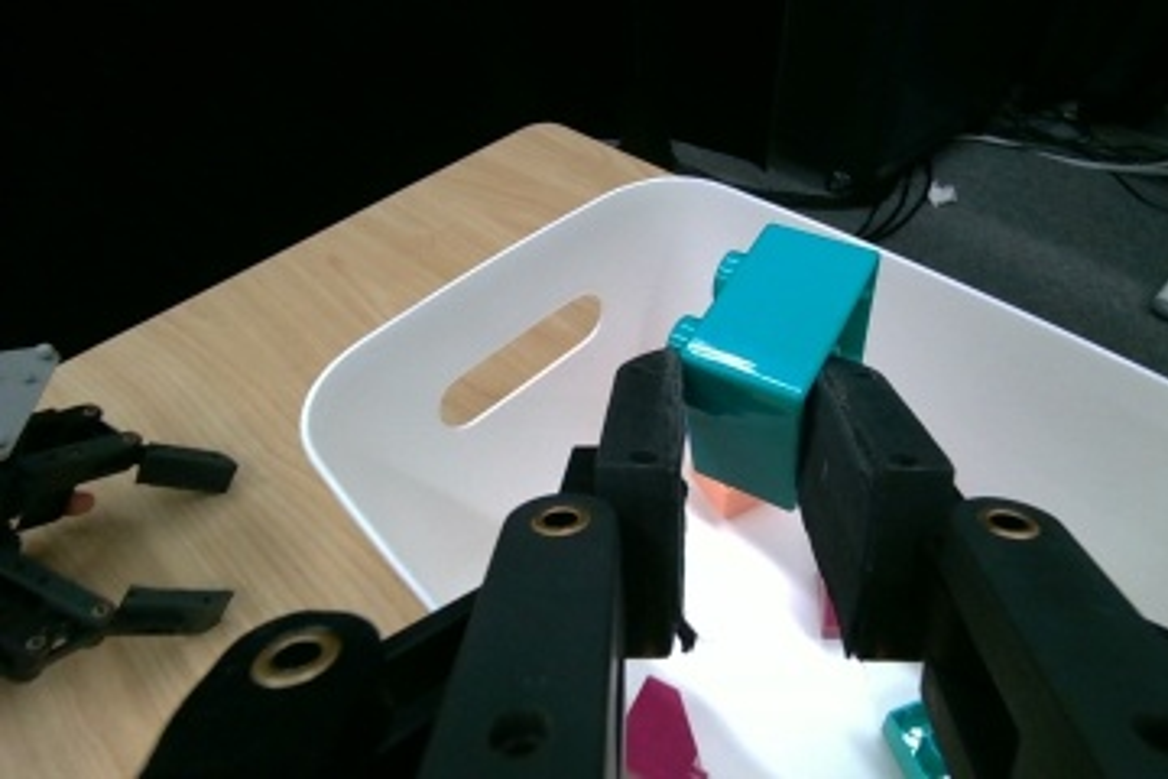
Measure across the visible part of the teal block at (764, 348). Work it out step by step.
True size ~ 4.9 cm
Edge pixels: (708, 476), (816, 233)
Size in the image = sqrt((816 - 708)**2 + (476 - 233)**2) = 266 px
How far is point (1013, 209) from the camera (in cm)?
165.3
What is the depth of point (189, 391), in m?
0.425
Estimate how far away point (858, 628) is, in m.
0.080
